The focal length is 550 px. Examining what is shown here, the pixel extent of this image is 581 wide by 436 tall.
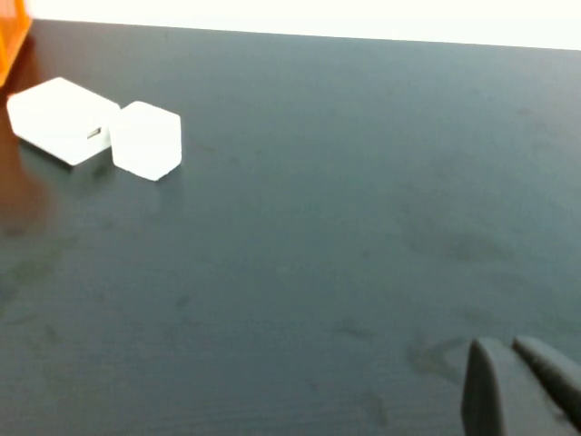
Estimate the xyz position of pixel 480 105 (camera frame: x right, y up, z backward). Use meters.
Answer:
(0.161, 0.104, -0.466)

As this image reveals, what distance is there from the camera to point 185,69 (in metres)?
0.454

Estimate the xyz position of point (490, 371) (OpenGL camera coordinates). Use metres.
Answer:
(0.036, -0.026, -0.100)

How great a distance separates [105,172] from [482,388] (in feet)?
0.941

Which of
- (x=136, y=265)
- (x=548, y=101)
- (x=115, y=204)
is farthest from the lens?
(x=548, y=101)

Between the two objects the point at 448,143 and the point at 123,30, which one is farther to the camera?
the point at 123,30

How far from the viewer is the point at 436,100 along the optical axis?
46.4 cm

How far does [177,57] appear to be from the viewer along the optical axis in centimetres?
46.8

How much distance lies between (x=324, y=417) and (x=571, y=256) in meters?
0.193

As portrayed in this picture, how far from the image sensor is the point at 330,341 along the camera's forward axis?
26.3 cm

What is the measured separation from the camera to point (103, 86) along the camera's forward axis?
418mm

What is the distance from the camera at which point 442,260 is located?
316mm

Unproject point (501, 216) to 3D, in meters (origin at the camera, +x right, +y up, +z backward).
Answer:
(0.135, 0.008, -0.353)

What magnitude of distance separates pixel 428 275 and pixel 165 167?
0.560ft

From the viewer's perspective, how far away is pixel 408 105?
45.1cm

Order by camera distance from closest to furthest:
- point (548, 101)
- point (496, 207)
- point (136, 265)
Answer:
1. point (136, 265)
2. point (496, 207)
3. point (548, 101)

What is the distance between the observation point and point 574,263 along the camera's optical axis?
1.073ft

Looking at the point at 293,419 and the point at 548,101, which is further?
the point at 548,101

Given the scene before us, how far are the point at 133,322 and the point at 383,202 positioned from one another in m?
0.172

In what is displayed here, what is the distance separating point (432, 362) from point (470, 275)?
0.069m

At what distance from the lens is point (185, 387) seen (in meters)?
0.237

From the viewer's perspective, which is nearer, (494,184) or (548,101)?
(494,184)

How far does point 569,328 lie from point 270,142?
8.63 inches
